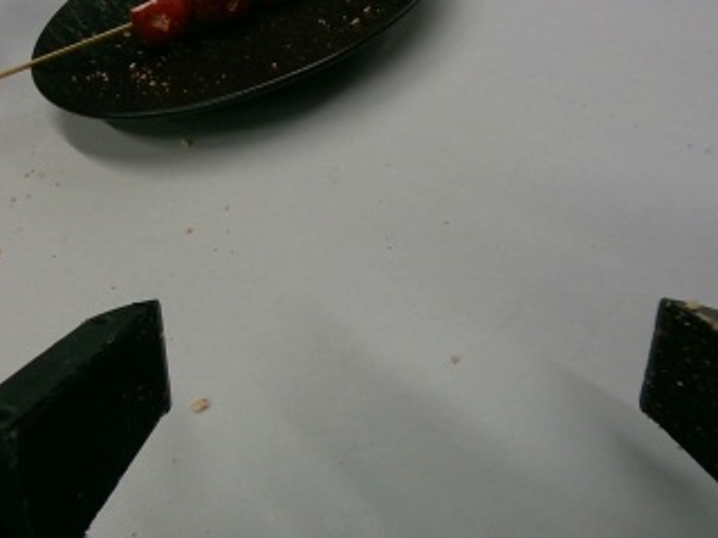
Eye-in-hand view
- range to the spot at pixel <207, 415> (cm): 12.9
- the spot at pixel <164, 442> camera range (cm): 12.7
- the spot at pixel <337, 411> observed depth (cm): 12.3
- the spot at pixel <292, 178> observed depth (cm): 17.8
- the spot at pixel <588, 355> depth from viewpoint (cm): 11.8
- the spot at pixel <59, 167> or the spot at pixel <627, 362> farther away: spot at pixel <59, 167>
